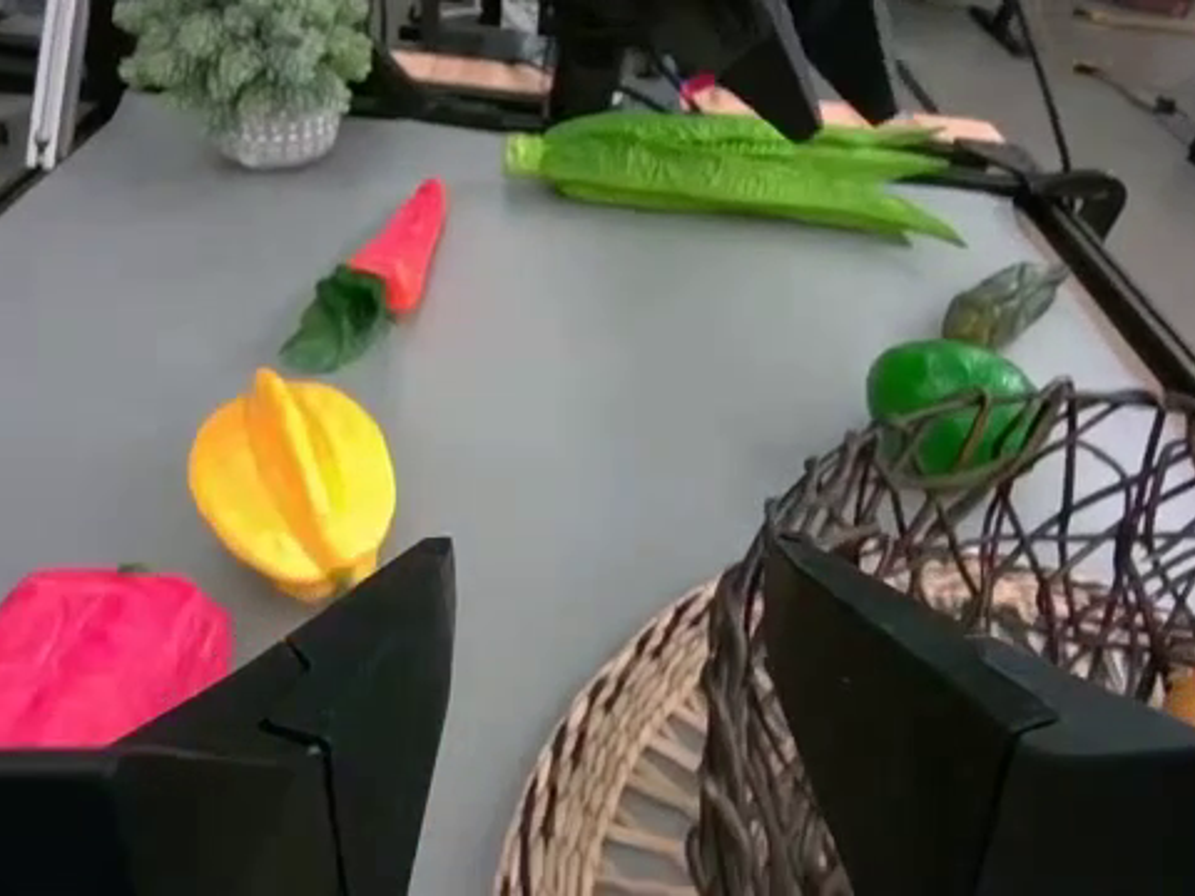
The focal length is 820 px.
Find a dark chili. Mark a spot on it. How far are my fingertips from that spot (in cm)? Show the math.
Where the fingertips would meet: at (630, 577), depth: about 10.9 cm
Dark chili: at (1004, 304), depth: about 47.3 cm
Ahead = object depth - fingertip depth = 47.3 - 10.9 = 36.4 cm
Right of the fingertips: about 25.5 cm
Down from the fingertips: about -9.7 cm
Straight-line distance = sqrt(ahead^2 + right^2 + down^2) = sqrt(36.4^2 + 25.5^2 + (-9.7)^2) = 45.5 cm
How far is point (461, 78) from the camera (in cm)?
70.5
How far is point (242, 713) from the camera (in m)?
0.062
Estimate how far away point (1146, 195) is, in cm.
272.5
